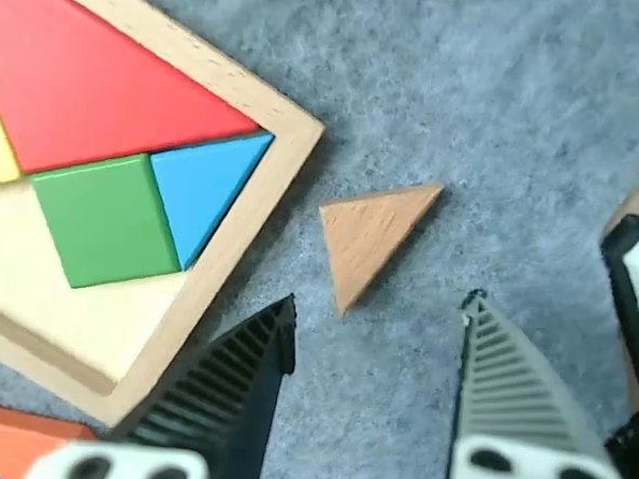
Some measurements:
How far is the blue triangle at (206, 188) from where the picture was taken? (Unit: mm)

132 millimetres

How far is the tan triangle at (375, 233) from where the picture was taken? (Unit: mm)

136 millimetres

How far is the point at (327, 37) from where the picture was taken? (Unit: mm)

129 millimetres

How far is the point at (220, 185) from where the picture was taken? (Unit: mm)

132 millimetres

